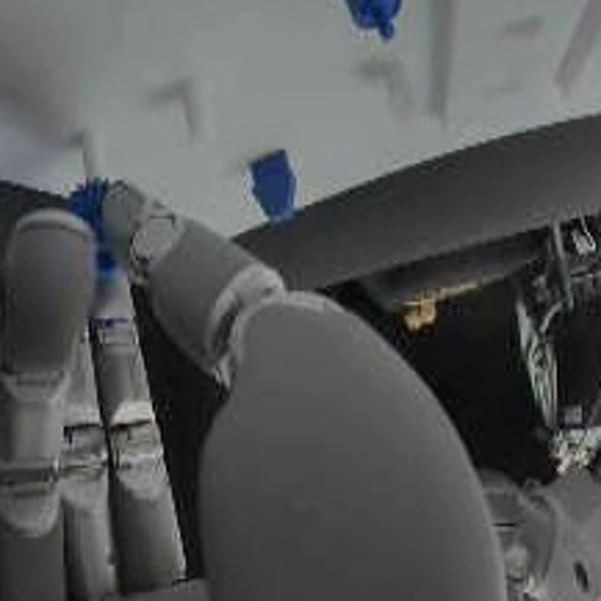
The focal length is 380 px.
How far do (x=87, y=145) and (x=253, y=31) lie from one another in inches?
2.47

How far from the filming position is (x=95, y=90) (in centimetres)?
9.7

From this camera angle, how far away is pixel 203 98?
0.403 ft

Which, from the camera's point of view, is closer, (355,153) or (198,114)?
(198,114)

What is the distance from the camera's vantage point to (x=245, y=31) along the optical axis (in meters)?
0.10

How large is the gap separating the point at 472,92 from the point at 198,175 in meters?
0.13

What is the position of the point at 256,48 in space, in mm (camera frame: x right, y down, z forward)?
(-10, -64, 110)

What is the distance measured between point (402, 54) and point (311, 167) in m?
0.08

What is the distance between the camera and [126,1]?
0.08 m

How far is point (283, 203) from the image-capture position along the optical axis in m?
0.18

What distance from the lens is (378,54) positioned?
12.7 centimetres

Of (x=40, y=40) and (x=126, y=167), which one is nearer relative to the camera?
(x=40, y=40)

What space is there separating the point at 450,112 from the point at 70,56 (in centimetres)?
16.4

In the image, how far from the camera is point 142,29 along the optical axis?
8.6 centimetres

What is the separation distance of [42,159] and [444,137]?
0.648 ft

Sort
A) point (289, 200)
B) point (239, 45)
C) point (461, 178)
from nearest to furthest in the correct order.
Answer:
point (239, 45) → point (289, 200) → point (461, 178)

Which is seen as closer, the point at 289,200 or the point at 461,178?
the point at 289,200

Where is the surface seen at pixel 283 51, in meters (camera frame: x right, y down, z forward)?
(-0.002, -0.065, 0.114)

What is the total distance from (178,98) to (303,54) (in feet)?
0.14

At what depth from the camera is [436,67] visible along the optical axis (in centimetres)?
14.0

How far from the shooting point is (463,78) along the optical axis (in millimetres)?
145

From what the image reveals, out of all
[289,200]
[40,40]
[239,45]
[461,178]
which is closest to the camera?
[40,40]

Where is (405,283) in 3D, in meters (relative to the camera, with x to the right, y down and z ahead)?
(0.375, -0.052, 1.337)
